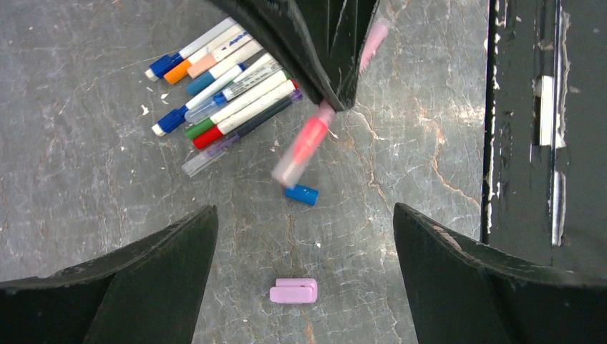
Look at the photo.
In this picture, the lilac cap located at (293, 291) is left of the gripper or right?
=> left
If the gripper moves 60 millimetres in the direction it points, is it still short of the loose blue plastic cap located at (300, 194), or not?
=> yes
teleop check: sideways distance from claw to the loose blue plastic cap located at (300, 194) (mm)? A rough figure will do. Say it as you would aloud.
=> left by four millimetres
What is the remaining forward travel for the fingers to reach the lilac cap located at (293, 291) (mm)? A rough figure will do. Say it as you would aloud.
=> nineteen millimetres
